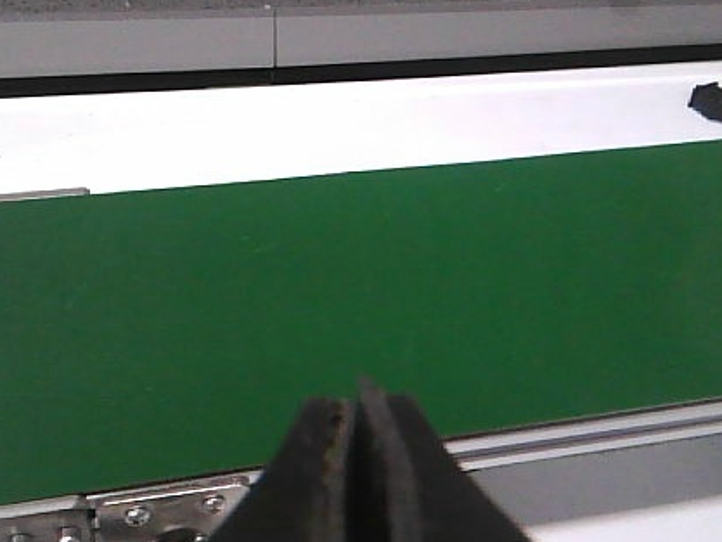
Operator: What's the as-the-crow-flies distance from point (409, 85) to point (483, 87)?
A. 51 millimetres B. 26 millimetres
Robot: A
Operator: Tell me whether point (483, 87) is closer to the camera than point (42, 383).
A. Yes B. No
Robot: B
Operator: In terms of distance from the camera, does point (30, 369) exceed point (168, 58)?
A. No B. Yes
Robot: A
Operator: Distance of point (4, 80) from the lens?
A. 542 millimetres B. 2665 millimetres C. 922 millimetres D. 1567 millimetres
Robot: A
Operator: Work out how far point (411, 146) is from point (4, 80).
A. 772 millimetres B. 1321 millimetres C. 264 millimetres D. 451 millimetres
Robot: C
